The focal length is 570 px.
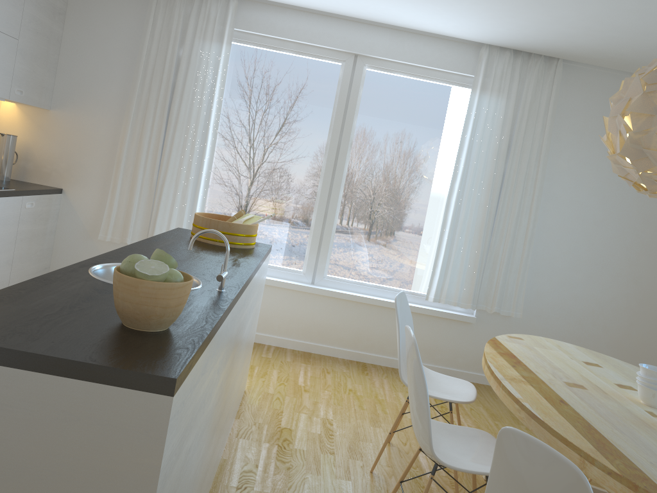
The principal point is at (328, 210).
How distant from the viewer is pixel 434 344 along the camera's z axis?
469 centimetres

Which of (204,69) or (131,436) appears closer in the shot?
(131,436)

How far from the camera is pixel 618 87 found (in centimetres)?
460

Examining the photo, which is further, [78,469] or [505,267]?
[505,267]

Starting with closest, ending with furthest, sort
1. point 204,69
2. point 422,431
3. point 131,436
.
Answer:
point 131,436
point 422,431
point 204,69

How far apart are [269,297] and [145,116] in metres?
1.74

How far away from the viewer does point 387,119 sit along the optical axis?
467 cm

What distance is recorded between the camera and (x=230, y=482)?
8.41ft

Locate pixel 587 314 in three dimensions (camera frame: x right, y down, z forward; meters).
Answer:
(2.14, 0.86, 4.70)

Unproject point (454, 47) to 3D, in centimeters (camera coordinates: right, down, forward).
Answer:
(101, -131, 456)

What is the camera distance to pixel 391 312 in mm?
4670

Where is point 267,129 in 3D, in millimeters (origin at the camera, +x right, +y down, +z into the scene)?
(-498, -662, 4661)

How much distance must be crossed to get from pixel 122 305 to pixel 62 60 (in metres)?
3.75

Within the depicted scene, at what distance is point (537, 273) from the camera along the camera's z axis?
4.67 meters

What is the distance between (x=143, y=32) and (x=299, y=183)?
1707 mm

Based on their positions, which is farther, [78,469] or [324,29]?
[324,29]

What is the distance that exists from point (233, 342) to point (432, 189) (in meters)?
2.81

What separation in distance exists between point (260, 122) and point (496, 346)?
8.65 ft

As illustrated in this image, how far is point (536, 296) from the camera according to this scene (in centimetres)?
468

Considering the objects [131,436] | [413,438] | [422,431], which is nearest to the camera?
[131,436]

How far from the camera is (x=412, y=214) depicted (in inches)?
186

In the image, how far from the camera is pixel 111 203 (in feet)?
14.8

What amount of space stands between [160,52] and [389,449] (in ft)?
10.9
